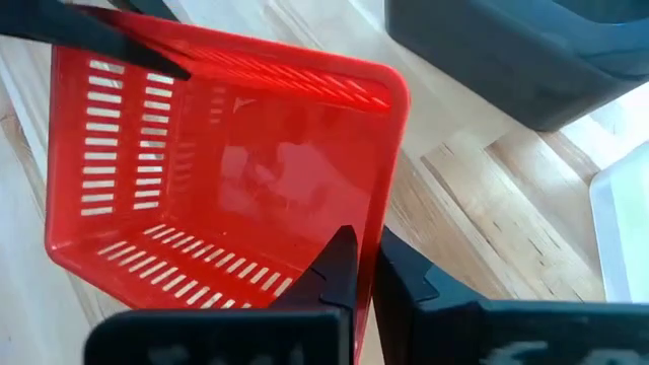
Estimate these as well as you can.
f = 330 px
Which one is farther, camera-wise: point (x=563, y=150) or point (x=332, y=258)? point (x=563, y=150)
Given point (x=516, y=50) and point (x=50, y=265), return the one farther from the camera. point (x=50, y=265)
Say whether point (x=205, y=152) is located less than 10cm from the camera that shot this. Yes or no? No.
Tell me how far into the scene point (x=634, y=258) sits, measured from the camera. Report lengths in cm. 23.3
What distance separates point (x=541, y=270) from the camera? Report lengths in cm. 23.4
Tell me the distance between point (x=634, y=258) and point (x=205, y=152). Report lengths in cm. 30.0
